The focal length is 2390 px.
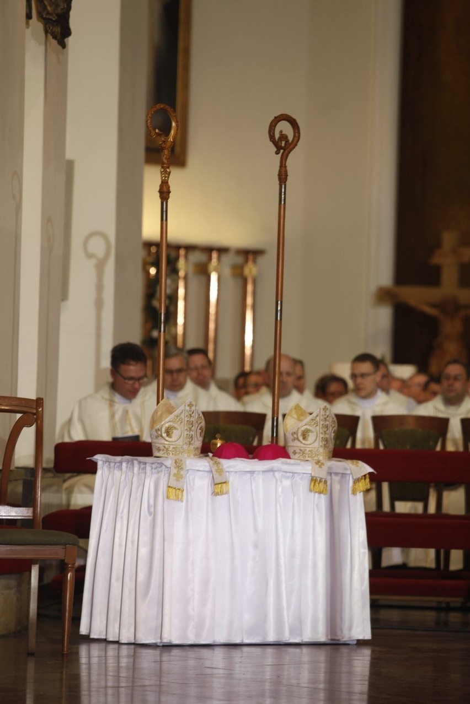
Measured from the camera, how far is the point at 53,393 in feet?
55.9

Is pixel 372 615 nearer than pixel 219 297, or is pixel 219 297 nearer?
pixel 372 615

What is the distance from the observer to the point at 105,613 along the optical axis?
38.5 feet

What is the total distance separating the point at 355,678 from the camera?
9.92 meters

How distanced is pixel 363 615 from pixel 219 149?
63.0ft

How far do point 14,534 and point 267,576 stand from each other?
1.64 meters

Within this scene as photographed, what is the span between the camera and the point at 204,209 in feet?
100

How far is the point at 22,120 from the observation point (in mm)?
14521

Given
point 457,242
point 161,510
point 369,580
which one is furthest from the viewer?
point 457,242

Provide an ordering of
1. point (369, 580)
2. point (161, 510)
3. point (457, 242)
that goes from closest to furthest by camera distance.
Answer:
point (161, 510)
point (369, 580)
point (457, 242)

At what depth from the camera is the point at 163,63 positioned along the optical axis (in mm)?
30215

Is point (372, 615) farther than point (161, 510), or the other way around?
point (372, 615)

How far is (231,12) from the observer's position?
1216 inches

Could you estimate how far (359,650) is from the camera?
37.9 feet

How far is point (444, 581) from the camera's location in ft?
47.3

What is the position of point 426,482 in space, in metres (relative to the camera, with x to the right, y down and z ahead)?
(1.16, 0.79, 14.57)

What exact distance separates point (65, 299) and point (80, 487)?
257 cm

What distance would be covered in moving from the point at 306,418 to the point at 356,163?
61.4 ft

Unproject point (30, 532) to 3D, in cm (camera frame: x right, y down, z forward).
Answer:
(-91, 81, 1067)

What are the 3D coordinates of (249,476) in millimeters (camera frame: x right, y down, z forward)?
(72, 616, 11790)

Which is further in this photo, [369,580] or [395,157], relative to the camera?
[395,157]

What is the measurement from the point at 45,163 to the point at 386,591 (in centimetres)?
400

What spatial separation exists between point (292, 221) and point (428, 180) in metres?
2.03
